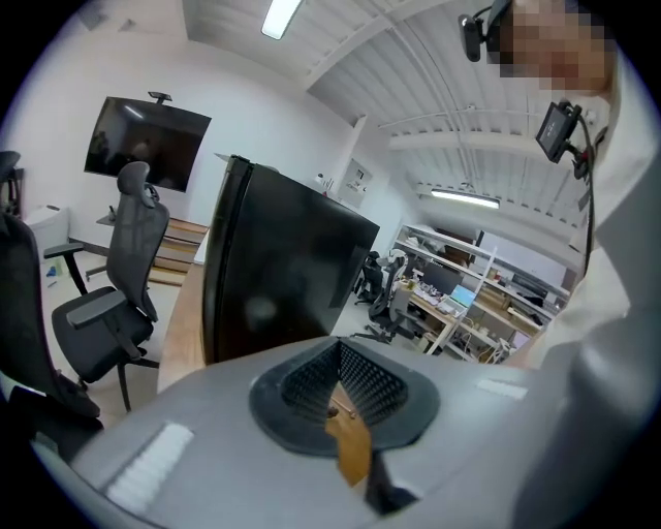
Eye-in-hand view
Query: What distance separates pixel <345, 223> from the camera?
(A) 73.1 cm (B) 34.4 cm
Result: B
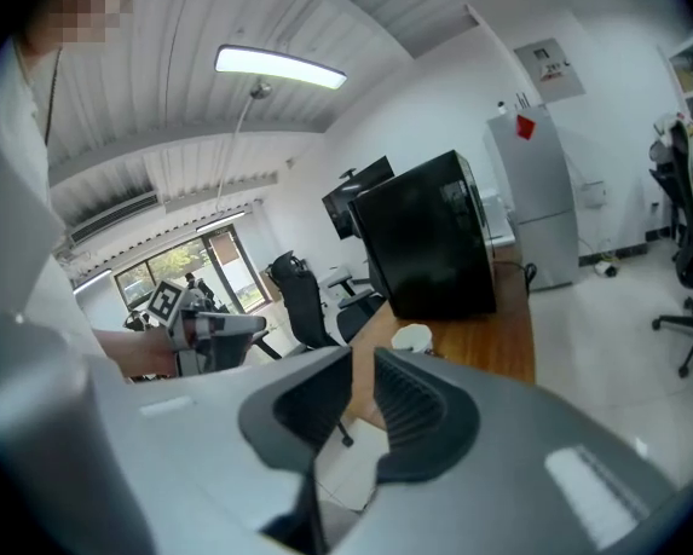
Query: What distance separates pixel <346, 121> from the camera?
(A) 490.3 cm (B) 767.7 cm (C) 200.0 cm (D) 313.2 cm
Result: C
